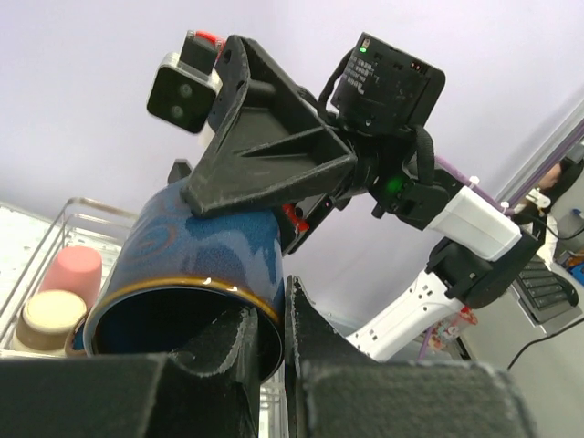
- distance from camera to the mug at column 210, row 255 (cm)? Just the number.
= 10.8
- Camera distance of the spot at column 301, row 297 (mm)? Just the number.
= 116
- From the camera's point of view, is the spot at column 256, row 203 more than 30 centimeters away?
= no
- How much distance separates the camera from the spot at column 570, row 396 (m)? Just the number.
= 1.530
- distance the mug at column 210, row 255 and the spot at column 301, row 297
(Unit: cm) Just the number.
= 3.2
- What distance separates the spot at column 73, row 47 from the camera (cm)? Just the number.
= 58.3
